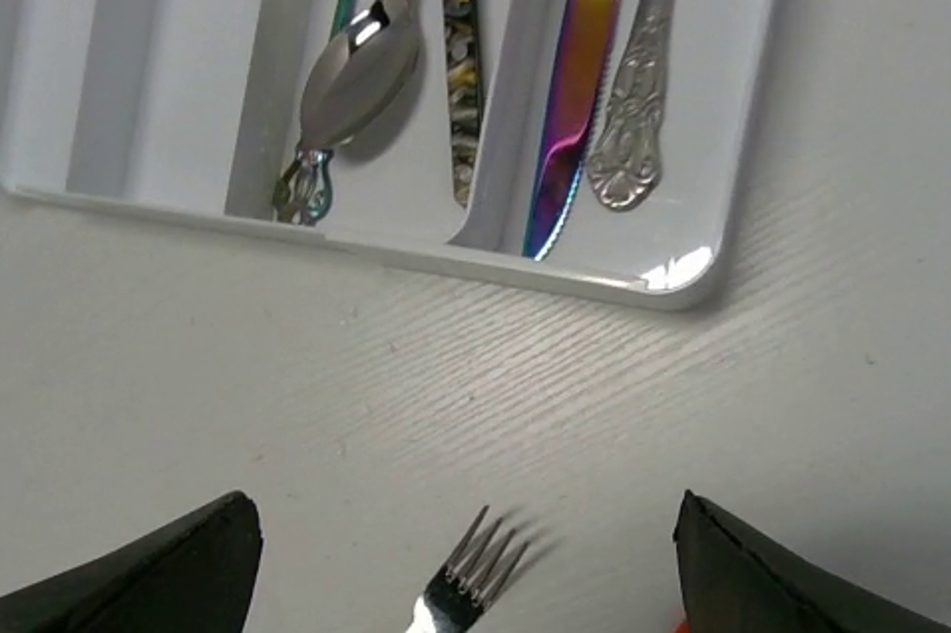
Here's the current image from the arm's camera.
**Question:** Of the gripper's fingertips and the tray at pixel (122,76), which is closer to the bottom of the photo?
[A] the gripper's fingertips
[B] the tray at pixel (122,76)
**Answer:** A

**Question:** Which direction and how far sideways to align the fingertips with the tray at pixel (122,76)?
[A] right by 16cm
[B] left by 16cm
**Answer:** B

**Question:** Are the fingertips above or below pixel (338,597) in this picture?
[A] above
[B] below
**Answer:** A

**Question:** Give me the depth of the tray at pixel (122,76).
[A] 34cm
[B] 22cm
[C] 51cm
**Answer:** A

